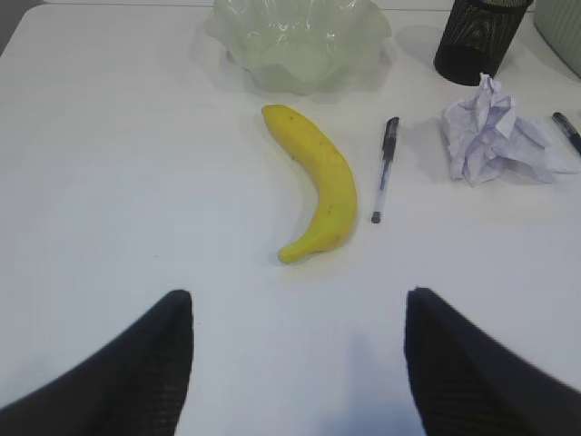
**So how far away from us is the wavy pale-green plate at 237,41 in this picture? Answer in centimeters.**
56

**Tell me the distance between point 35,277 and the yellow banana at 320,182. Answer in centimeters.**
26

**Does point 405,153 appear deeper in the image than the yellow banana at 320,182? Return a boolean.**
True

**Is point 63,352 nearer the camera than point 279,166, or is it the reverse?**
point 63,352

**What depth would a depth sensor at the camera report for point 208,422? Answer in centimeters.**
31

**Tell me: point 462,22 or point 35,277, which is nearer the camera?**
point 35,277

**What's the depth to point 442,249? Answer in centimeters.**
41

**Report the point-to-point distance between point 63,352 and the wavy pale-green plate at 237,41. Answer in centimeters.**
40

